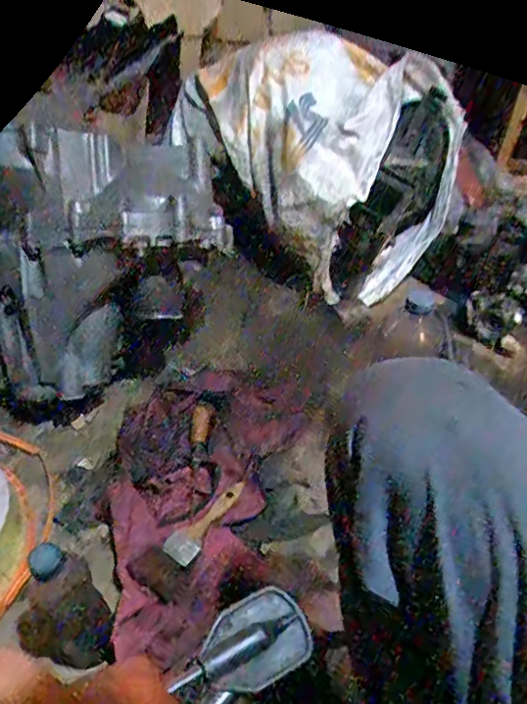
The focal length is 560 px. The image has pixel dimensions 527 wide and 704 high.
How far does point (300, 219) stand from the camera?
100.7cm

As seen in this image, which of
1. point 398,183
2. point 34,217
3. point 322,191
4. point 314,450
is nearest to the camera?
point 34,217

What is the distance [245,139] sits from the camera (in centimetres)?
104.0

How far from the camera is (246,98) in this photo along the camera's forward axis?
105.4 centimetres

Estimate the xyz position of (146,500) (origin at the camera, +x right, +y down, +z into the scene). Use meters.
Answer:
(-0.170, 0.215, 0.810)

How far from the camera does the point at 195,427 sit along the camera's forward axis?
87.0cm

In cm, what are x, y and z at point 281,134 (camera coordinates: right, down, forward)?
(3.3, -39.3, 101.4)

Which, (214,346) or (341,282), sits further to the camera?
(341,282)

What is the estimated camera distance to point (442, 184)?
106.0 cm

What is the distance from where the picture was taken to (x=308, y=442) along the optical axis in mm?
864

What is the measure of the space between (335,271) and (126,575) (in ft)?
2.082

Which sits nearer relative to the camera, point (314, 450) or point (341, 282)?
point (314, 450)

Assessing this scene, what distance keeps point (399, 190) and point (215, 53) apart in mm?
449

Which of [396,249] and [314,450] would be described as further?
[396,249]

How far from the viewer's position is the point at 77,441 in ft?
2.900

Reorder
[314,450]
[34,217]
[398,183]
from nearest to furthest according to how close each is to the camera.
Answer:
[34,217]
[314,450]
[398,183]

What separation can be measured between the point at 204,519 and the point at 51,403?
1.026ft

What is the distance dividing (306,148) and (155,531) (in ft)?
2.267

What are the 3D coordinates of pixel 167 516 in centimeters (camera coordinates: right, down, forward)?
(-13.7, 23.2, 79.2)

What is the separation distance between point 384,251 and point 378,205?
9.2 cm

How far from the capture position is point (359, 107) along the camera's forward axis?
1.031 meters

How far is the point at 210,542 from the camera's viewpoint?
764 mm

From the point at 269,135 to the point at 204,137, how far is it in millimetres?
154
